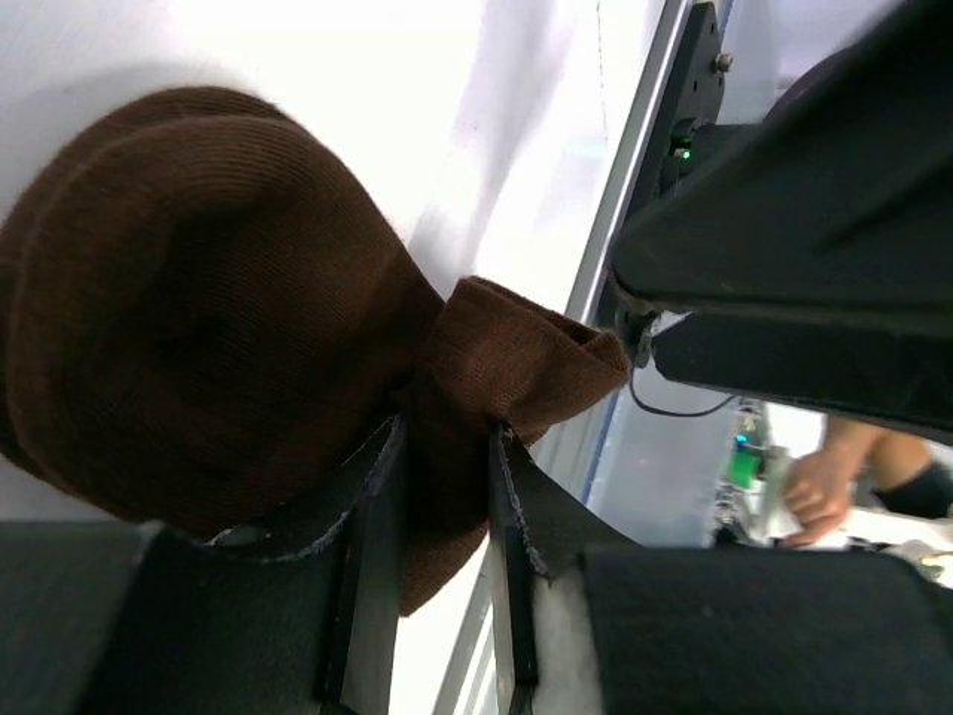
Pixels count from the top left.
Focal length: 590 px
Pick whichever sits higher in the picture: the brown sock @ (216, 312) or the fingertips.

the brown sock @ (216, 312)

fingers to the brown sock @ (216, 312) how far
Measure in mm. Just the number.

64

